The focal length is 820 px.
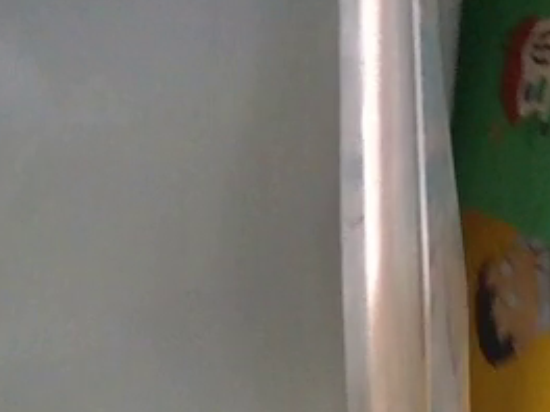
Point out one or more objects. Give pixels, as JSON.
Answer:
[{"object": "long white packet", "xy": [392, 107]}]

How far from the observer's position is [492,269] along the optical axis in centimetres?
25.8

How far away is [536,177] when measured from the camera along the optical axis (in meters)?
0.230

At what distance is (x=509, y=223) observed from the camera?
0.245m

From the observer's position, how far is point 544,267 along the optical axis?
230 mm

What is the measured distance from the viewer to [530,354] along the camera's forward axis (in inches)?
9.40

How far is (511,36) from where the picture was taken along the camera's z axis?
0.815 feet

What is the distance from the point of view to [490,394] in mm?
261
